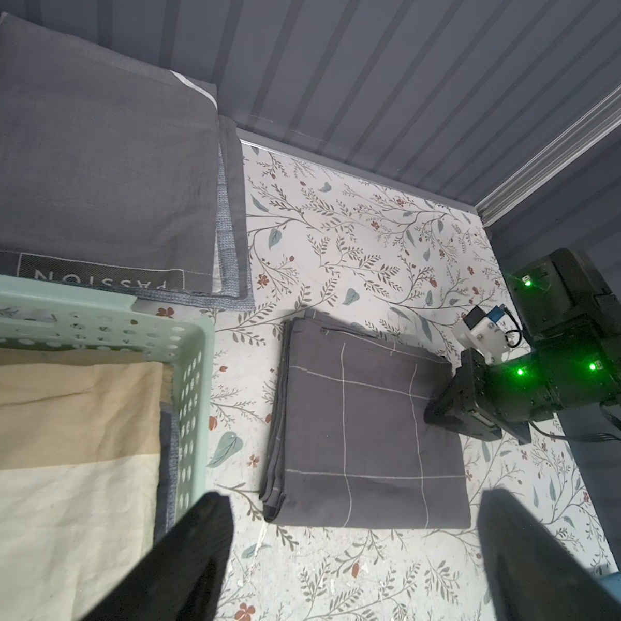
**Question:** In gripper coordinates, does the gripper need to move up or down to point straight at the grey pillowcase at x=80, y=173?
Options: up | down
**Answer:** up

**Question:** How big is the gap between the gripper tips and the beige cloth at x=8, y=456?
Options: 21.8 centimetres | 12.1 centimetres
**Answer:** 21.8 centimetres

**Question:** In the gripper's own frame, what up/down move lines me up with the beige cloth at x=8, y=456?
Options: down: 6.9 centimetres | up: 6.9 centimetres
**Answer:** down: 6.9 centimetres

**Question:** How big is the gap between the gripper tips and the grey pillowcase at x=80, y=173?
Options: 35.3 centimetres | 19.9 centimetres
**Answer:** 35.3 centimetres

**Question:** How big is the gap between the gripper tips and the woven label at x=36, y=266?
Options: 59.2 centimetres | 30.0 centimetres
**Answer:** 30.0 centimetres

